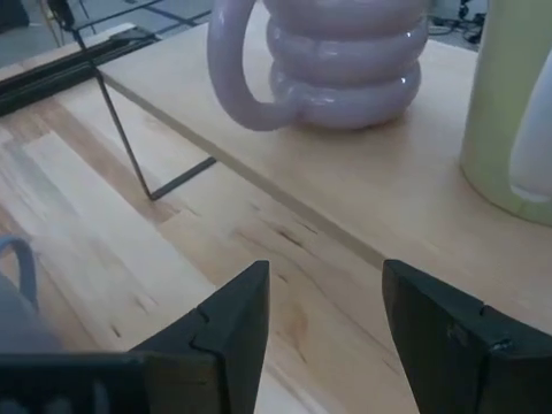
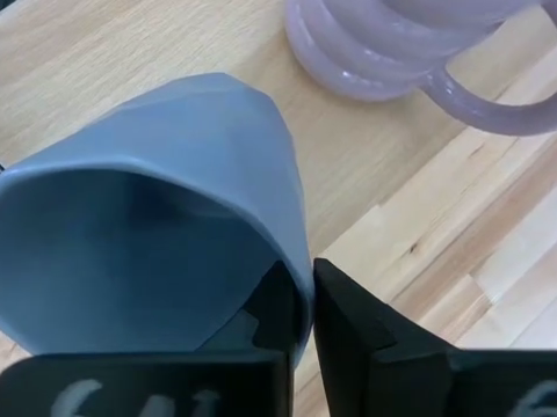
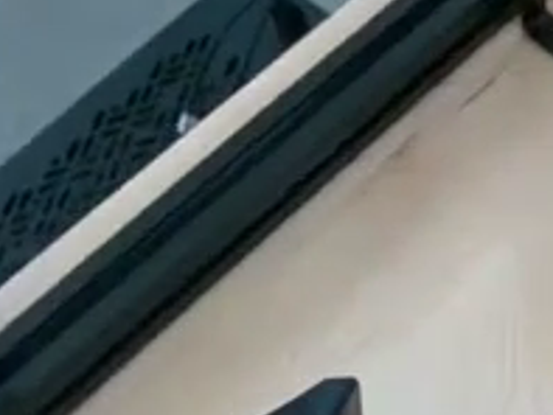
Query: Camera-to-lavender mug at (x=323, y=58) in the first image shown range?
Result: ~18.4 cm.
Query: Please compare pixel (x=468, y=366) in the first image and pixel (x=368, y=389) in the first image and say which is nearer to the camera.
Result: Pixel (x=468, y=366) in the first image.
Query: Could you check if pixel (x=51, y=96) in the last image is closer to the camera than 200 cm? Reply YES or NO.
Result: YES.
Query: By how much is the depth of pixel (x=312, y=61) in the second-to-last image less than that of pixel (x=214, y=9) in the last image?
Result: 51.3 cm.
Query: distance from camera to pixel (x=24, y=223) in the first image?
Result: ~40.4 cm.
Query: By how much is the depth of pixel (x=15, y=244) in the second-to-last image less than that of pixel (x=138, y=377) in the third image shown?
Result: 15.0 cm.
